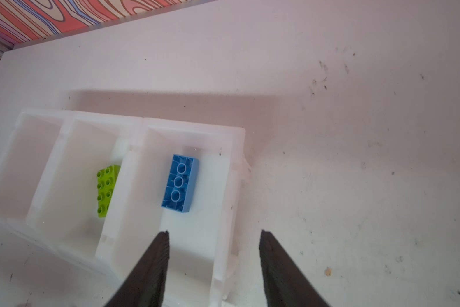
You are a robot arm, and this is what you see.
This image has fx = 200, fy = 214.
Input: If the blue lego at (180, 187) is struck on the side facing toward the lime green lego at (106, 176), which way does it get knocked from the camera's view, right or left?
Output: right
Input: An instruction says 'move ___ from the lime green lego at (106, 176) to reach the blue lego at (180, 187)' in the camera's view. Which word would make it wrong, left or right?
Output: left
